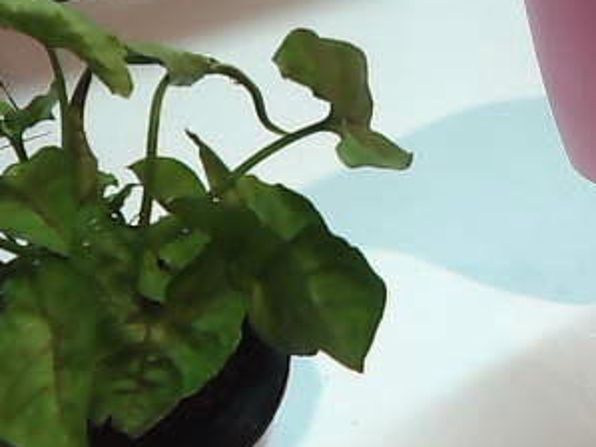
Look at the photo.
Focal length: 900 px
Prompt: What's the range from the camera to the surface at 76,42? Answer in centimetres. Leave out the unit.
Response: 27.4

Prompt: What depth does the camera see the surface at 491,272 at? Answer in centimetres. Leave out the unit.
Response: 55.1

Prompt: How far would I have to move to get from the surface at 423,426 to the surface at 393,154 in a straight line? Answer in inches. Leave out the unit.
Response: 8.4

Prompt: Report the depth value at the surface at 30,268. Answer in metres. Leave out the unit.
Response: 0.260

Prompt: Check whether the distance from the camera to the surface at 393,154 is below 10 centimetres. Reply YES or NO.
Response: NO

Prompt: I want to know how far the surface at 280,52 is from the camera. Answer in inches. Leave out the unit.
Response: 11.2

